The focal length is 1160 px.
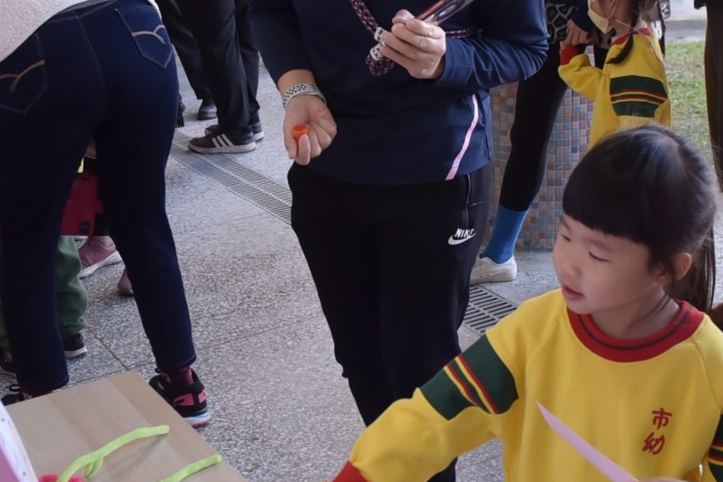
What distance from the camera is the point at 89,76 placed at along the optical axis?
2.60 metres

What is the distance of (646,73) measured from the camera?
9.70 ft

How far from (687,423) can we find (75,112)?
1.66m

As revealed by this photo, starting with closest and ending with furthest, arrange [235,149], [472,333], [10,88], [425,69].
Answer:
[425,69]
[10,88]
[472,333]
[235,149]

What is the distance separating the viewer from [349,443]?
2.93 metres

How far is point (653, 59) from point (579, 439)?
1.77m

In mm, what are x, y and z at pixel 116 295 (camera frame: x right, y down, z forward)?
(-834, 187, 3936)

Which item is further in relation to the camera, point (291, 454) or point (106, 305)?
point (106, 305)

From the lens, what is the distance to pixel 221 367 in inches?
134

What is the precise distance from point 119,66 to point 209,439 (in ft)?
3.25

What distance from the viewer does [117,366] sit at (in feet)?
11.3

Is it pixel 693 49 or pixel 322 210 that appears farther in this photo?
pixel 693 49

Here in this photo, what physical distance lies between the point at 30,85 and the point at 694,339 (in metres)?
1.67

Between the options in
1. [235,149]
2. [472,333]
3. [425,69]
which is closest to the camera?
[425,69]

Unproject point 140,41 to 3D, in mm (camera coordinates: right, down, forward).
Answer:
(-511, -457, 2708)

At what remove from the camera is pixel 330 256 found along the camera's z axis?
221cm

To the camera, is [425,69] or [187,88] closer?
[425,69]

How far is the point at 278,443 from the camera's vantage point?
2.95 m

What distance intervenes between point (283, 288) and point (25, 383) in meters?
1.20

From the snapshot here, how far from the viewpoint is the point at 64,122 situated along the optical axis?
8.54 feet

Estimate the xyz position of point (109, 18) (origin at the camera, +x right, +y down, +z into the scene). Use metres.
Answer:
(-0.57, -0.50, 2.66)

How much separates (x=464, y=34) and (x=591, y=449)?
37.8 inches

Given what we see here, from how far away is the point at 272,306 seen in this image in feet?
12.5
